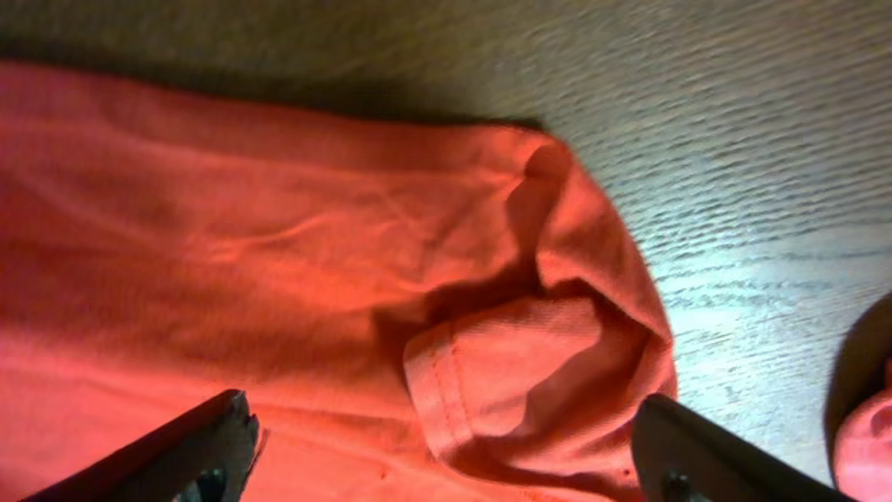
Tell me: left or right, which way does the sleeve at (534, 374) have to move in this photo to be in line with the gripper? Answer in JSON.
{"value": "left"}

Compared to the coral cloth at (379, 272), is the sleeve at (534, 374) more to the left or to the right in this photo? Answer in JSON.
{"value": "right"}

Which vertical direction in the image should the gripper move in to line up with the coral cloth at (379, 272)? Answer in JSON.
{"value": "up"}

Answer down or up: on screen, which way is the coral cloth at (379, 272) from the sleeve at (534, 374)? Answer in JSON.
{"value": "up"}

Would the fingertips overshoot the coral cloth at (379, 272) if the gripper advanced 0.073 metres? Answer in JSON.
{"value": true}

